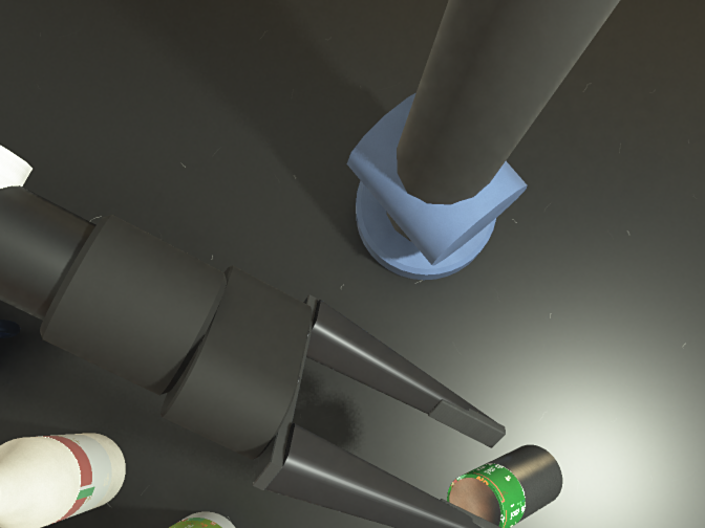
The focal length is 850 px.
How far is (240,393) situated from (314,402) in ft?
1.119

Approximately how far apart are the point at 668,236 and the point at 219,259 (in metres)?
0.382

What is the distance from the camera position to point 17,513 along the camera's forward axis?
52.0 centimetres

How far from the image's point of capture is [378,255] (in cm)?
69.0

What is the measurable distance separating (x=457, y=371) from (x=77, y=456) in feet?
0.998

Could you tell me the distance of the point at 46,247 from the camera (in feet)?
1.192

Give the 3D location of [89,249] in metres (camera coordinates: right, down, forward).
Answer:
(-0.112, -0.006, 0.362)

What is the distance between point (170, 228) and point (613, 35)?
425mm

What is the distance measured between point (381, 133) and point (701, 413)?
1.185 feet

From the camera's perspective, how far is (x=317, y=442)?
37.5cm

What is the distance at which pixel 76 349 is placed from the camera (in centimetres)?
37.4

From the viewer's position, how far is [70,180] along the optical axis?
0.734 metres

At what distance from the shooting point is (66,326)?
14.31 inches

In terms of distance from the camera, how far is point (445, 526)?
0.389m

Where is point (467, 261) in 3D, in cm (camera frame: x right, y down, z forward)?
(9.3, -0.2, 68.8)

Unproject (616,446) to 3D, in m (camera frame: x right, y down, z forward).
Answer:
(0.215, 0.149, 0.694)

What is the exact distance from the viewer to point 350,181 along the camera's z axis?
73.3cm
